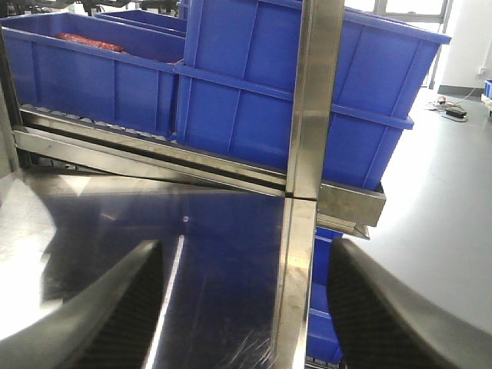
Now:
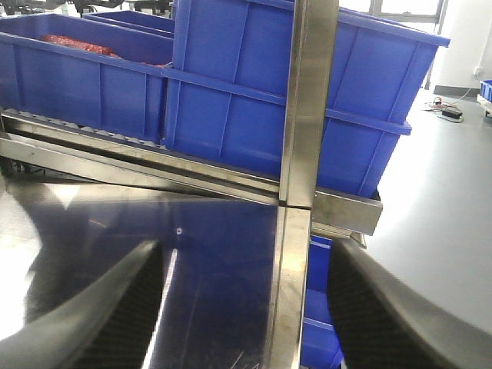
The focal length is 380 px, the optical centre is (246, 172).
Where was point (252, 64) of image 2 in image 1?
[261, 61]
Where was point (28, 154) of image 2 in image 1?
[45, 147]
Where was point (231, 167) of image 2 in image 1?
[239, 160]
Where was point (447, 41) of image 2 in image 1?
[448, 38]
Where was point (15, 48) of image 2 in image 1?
[33, 45]
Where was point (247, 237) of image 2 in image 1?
[256, 226]
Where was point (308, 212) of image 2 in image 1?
[314, 203]
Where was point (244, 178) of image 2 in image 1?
[252, 171]
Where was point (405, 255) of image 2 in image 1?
[408, 252]
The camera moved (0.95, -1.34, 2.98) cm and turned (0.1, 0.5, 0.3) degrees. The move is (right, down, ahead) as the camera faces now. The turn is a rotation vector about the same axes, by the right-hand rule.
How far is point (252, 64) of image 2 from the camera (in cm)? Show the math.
Same point in image 1: (261, 61)
Lens distortion: small
Without the rotation = (261, 61) rotated by (-0.1, -0.5, -0.3) degrees = (257, 62)
Disparity in x = 257 − 252 = 5 px, too small to triangulate
Depth by eye ≈ 69.7 cm
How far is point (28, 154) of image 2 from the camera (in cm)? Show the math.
Same point in image 1: (45, 147)
Lens distortion: small
Without the rotation = (45, 147) rotated by (-0.1, -0.5, -0.3) degrees = (41, 149)
Disparity in x = 41 − 28 = 13 px
Pixels from centre = 41 − 246 = -205 px
Depth = (focal length × move right − pixels from centre × move ahead) ÷ disparity = (380 × 0.95 − (-205) × 2.98) ÷ 13 = (361 − (-610.9)) ÷ 13 = 971.9 ÷ 13 = 74.8 cm
